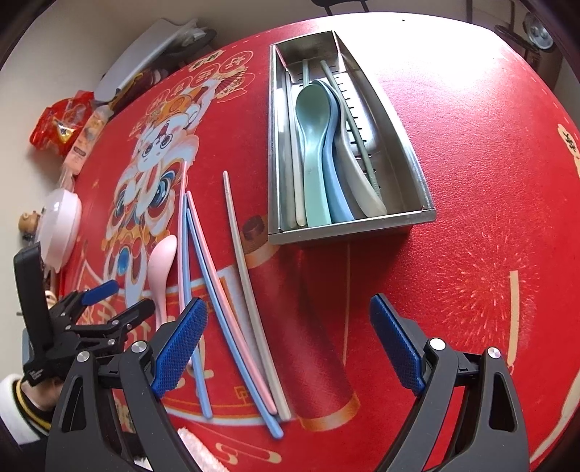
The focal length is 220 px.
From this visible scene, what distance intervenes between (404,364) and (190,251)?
195 mm

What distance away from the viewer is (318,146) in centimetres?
15.7

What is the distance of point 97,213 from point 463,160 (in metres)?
0.560

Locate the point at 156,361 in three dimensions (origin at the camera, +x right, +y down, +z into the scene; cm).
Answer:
(-4.8, 4.4, 6.4)

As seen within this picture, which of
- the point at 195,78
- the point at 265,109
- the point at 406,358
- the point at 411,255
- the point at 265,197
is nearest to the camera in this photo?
the point at 406,358

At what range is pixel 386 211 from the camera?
138 millimetres

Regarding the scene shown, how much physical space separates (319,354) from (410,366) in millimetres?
82

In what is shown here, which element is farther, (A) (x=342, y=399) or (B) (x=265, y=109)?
(B) (x=265, y=109)

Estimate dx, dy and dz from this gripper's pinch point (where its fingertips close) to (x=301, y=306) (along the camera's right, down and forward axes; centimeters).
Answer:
(0.9, 0.9, 2.2)

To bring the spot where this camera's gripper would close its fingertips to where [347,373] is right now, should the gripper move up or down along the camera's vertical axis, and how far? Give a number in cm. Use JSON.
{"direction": "down", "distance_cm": 5.1}

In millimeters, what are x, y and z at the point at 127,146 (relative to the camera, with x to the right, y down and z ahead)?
(-338, -203, 359)

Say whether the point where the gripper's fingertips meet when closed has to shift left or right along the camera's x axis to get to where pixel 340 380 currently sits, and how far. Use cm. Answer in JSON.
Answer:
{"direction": "right", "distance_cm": 3.6}

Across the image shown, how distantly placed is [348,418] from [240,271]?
138 mm

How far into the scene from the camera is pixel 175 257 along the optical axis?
0.206 m

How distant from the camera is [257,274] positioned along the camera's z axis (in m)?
0.170

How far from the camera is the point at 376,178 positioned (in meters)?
0.156

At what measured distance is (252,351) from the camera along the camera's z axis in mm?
153

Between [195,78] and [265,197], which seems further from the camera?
[195,78]

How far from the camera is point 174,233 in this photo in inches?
8.59

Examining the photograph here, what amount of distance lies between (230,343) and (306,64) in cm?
32.7

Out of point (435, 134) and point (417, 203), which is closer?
point (417, 203)

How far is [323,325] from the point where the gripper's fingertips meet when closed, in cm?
3.4

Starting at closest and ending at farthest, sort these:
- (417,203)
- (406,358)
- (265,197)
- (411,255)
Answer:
1. (406,358)
2. (417,203)
3. (411,255)
4. (265,197)

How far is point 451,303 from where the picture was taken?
0.378ft

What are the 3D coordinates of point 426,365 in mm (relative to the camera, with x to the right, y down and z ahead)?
(51, 45, 60)

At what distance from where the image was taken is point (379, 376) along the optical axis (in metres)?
0.119

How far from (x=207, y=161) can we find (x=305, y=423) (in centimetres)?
26.9
